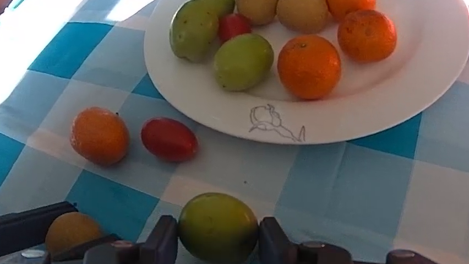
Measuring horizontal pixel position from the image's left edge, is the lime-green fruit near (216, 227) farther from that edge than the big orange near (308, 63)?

No

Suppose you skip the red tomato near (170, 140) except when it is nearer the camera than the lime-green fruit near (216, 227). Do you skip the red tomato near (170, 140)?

Yes

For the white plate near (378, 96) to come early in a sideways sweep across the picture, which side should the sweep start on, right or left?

Right

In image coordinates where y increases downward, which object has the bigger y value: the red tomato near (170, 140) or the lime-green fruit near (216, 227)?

The lime-green fruit

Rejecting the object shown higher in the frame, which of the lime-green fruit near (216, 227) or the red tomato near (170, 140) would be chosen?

The lime-green fruit

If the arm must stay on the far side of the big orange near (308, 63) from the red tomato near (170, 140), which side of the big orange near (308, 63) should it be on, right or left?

Right

